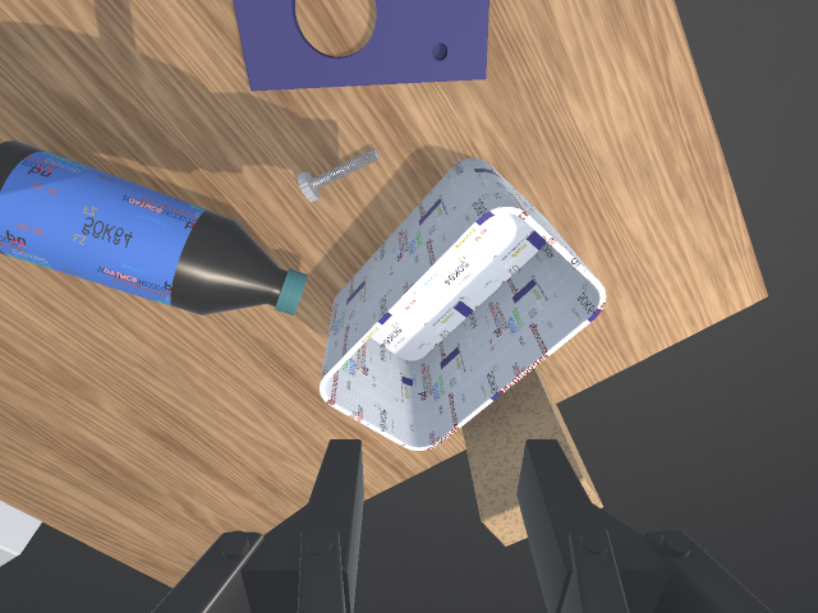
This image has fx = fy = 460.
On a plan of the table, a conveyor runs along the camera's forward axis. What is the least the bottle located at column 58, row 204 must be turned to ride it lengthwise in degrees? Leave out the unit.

61

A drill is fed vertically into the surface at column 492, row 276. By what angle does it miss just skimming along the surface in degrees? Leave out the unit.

90

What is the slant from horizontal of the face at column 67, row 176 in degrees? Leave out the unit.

72

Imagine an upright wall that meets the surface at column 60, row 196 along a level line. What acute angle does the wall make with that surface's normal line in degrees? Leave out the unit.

48

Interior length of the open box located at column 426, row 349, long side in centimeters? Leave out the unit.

15.7

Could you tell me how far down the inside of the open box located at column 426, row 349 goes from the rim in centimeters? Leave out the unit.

9.4

